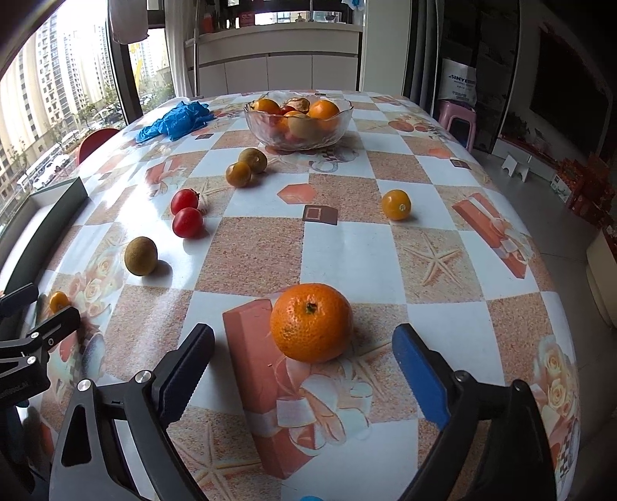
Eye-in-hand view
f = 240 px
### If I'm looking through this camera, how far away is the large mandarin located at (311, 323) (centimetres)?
9.2 centimetres or so.

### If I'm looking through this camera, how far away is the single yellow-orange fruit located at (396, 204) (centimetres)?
15.9 centimetres or so.

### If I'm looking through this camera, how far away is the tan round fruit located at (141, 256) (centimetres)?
12.7 centimetres or so.

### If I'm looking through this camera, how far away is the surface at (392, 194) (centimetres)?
16.0 centimetres or so.

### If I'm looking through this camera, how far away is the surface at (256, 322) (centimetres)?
12.3 centimetres or so.

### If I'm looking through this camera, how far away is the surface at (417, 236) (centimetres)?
16.1 centimetres or so.

